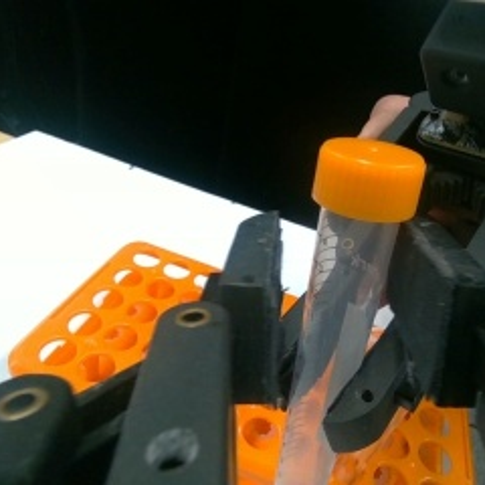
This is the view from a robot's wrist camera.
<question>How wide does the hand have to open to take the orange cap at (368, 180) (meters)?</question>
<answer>0.021 m</answer>
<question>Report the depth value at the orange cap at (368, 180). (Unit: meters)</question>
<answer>0.080 m</answer>
